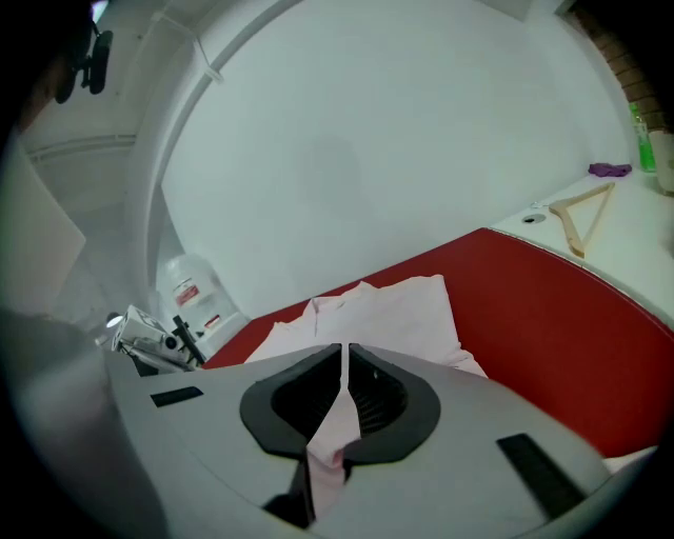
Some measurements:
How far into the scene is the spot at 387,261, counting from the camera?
51.9cm
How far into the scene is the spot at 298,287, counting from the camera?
67.1cm
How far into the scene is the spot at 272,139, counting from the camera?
46.9cm
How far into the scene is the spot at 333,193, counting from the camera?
49.0cm
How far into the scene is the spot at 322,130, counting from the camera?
41.9cm
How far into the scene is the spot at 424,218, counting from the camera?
43.8cm
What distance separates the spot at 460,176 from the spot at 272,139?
65.4cm
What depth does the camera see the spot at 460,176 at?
36.2cm
